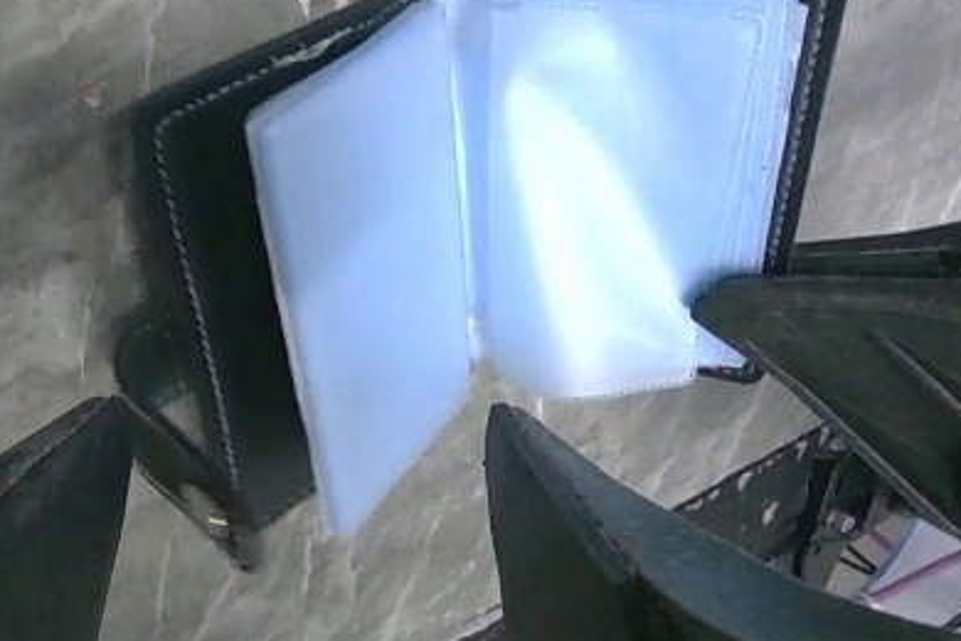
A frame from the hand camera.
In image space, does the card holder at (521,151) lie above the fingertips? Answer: yep
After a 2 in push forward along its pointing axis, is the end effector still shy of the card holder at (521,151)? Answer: yep
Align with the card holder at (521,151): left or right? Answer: right
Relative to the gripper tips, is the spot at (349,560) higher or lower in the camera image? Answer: lower
